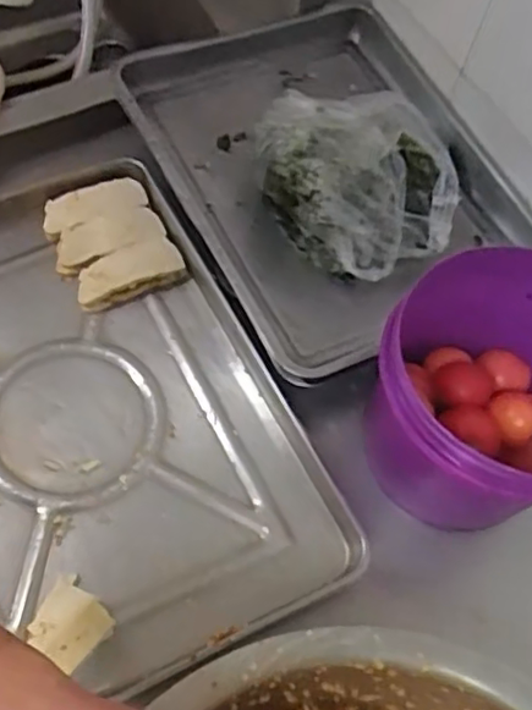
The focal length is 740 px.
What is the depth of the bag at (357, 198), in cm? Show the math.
Edge pixels: (262, 185), (459, 185)
Physical span ≈ 22.2 cm
Span in pixels = 459 - 262 = 197 px
Distance = focal length * physical span / span in pixels = 740 * 22.2 / 197 = 83.4 cm
